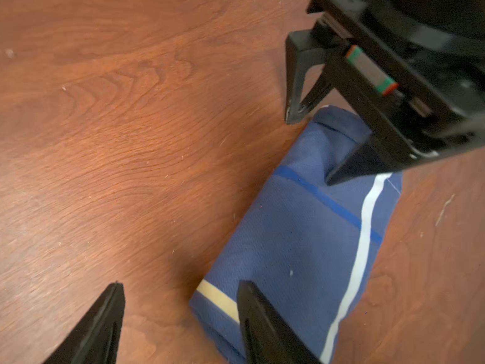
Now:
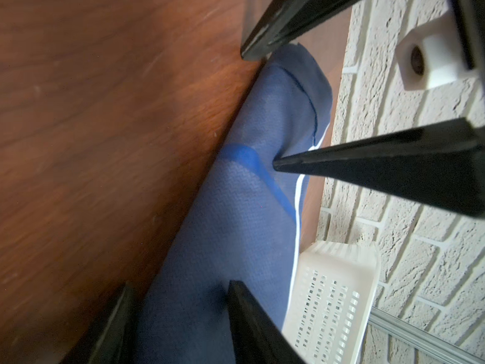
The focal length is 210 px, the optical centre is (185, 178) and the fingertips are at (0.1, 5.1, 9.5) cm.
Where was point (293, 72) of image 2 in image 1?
[324, 122]
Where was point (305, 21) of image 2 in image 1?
[318, 93]
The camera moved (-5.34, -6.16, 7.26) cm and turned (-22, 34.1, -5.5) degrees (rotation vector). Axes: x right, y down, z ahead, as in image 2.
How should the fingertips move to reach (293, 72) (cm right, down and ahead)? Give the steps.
In image 1: (324, 122)
Lens distortion: small
Corrected for the turn = (324, 122) rotated by (22, -34.1, 5.5) degrees = (199, 49)
Shift in x = 199 - 293 = -94 px
Pixels from centre = 199 - 185 = 14 px
Depth = (focal length * move right - pixels from centre * move ahead) / shift = (210 * (-5.34) - 14 * 7.26) / (-94) = (-1121.4 - 101.64) / (-94) = -1223.04 / (-94) = 13.0 cm
Right of the camera ~ 6.7 cm
Down from the camera ~ -6.1 cm
From the fingertips = (right, down, depth) - fingertips = (6.7, -6.1, 13.0) - (0.1, 5.1, 9.5) = (6.6, -11.2, 3.5) cm
Would closing now pinch that exact spot? no
